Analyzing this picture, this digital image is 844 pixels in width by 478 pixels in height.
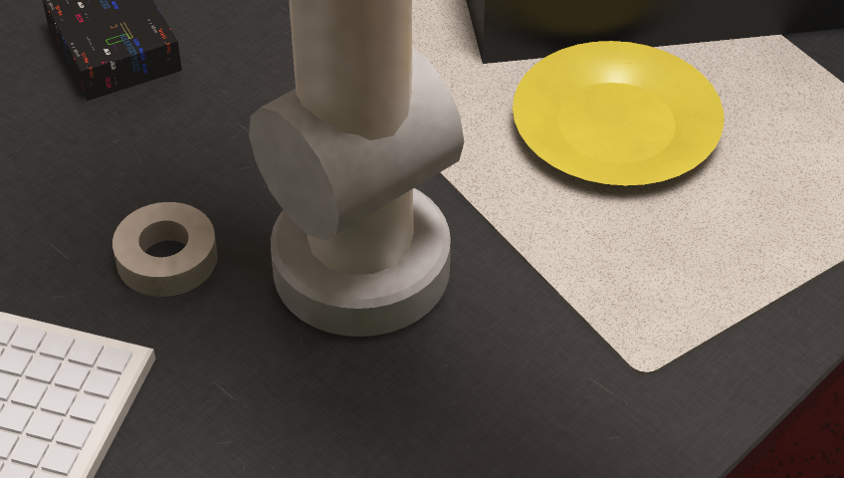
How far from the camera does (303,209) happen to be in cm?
95.7

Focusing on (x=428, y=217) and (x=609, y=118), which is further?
(x=609, y=118)

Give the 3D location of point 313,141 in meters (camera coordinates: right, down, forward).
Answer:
(-0.061, -0.054, 0.907)

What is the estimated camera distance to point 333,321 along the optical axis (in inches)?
39.49

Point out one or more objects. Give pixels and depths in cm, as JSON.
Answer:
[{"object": "plate", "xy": [618, 113], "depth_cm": 114.3}]

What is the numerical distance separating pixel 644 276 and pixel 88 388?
35.6cm

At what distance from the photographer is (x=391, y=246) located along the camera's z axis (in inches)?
39.17

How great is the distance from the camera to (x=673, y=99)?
3.769 ft

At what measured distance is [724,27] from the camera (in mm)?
1193

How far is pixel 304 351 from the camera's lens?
39.69 inches

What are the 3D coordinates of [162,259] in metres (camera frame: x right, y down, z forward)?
(-0.165, 0.013, 1.034)

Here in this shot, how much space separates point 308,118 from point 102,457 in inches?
9.17

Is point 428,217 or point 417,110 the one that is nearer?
point 417,110

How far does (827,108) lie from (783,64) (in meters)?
0.052

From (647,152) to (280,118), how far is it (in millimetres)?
307

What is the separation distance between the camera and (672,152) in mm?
1109

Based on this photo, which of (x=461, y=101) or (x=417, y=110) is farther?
(x=461, y=101)

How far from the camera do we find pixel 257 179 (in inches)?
43.64
